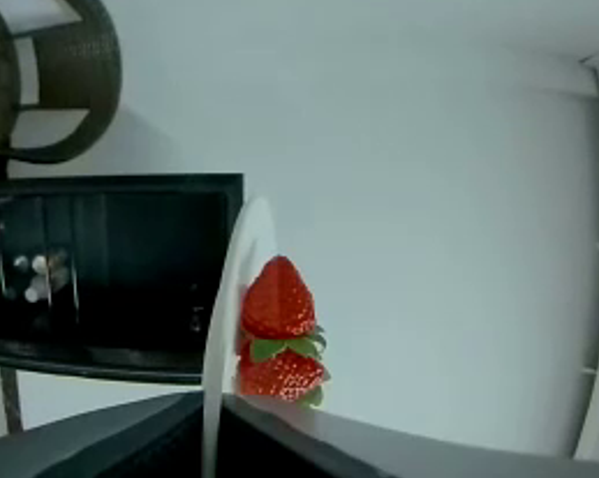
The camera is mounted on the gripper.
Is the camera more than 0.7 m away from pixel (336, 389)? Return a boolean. True
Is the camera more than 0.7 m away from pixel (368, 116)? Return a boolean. True
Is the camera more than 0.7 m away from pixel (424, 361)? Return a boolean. True
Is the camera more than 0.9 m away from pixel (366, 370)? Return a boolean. True
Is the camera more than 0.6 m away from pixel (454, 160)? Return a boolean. True
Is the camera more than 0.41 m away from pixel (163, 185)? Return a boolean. True
